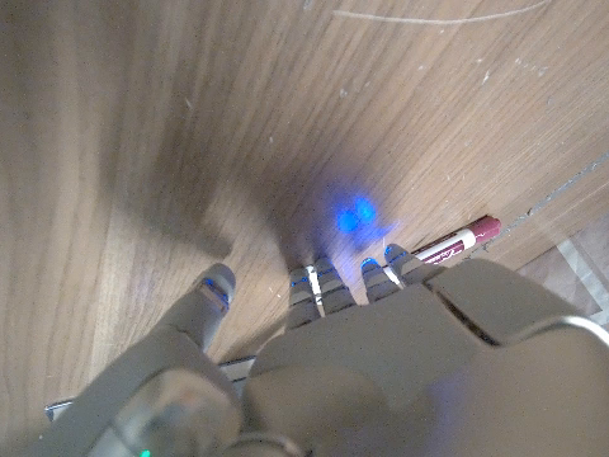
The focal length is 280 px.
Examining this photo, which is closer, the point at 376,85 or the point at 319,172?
the point at 376,85

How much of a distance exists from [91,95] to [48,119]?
0.015 m

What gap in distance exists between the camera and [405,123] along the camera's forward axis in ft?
0.444

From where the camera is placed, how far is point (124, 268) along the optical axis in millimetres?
158

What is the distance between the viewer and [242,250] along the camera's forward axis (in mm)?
176

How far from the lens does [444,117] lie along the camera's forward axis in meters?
0.139

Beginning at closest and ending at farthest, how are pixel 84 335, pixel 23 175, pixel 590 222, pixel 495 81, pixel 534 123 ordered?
pixel 23 175
pixel 495 81
pixel 534 123
pixel 84 335
pixel 590 222

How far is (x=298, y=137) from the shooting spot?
12.5 centimetres

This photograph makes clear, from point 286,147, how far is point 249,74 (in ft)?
0.109

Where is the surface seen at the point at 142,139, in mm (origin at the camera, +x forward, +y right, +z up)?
(108, -56, 29)

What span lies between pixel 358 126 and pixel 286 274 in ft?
0.401

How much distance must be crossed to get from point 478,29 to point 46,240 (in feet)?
0.637

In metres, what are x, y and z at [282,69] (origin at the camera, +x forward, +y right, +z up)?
(0.101, -0.007, 0.051)

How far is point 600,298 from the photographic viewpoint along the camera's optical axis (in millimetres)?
391

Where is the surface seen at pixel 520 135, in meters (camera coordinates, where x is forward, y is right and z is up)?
(0.168, 0.139, 0.055)

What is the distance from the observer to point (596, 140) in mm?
203

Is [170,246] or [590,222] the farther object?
[590,222]

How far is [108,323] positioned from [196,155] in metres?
0.136

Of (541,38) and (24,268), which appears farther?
(24,268)

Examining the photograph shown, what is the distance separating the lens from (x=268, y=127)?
118mm

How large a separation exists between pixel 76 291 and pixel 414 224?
0.705 ft

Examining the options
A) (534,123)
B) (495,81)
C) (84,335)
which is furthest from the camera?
(84,335)

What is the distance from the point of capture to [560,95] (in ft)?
0.496
